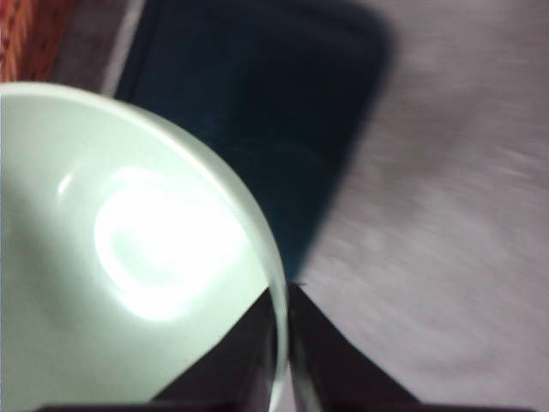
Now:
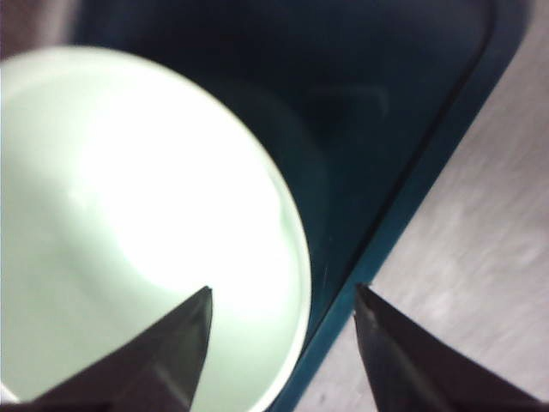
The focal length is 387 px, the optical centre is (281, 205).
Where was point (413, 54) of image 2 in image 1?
[332, 58]
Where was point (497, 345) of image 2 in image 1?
[416, 261]
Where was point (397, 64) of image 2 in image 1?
[322, 66]
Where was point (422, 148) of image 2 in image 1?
[344, 119]
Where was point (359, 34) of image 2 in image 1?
[297, 49]
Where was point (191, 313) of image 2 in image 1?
on the gripper
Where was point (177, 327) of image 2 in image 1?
on the gripper
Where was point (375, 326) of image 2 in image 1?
on the gripper
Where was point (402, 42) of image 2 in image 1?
[324, 51]
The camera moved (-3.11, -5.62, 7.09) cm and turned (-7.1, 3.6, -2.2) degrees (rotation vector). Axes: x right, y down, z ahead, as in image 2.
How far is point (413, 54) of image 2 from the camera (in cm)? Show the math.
Match in image 1: (332, 58)
Lens distortion: small
With the camera's turn undone = (332, 58) rotated by (7.1, -3.6, 2.2) degrees = (316, 3)
Parallax in x = 316 − 413 = -97 px
Pixels from centre = 316 − 281 = 35 px
Depth = (focal length × move right − pixels from centre × move ahead) ÷ parallax = (387 × (-3.11) − 35 × 7.09) ÷ (-97) = (-1203.57 − 248.15) ÷ (-97) = -1451.72 ÷ (-97) = 15.0 cm
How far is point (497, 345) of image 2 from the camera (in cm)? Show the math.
Match in image 1: (416, 261)
Lens distortion: small
With the camera's turn undone = (416, 261) rotated by (7.1, -3.6, 2.2) degrees = (387, 217)
Parallax in y = 217 − 345 = -128 px
Pixels from centre = 217 − 205 = 12 px
Depth = (focal length × move down − pixels from centre × move ahead) ÷ parallax = (387 × (-5.62) − 12 × 7.09) ÷ (-128) = (-2174.94 − 85.08) ÷ (-128) = -2260.02 ÷ (-128) = 17.7 cm
